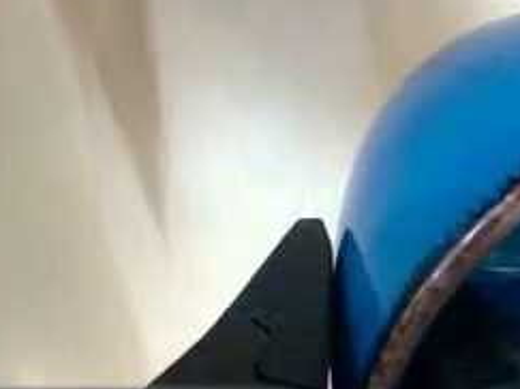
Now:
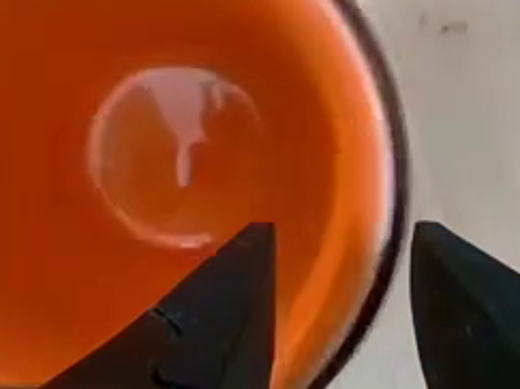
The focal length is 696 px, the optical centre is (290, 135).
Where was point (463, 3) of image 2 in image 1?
out of view
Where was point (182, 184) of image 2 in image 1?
out of view
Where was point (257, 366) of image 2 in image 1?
on the gripper
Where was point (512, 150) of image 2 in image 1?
out of view
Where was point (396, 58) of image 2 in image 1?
out of view
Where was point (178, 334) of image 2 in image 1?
on the gripper
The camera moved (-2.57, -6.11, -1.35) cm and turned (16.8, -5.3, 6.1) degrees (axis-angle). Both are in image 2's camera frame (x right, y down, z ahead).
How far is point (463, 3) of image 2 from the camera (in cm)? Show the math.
In image 1: out of view, so can't triangulate
Depth by eye: about 20.1 cm
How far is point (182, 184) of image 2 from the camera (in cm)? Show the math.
In image 1: out of view, so can't triangulate
Depth by eye: about 16.7 cm
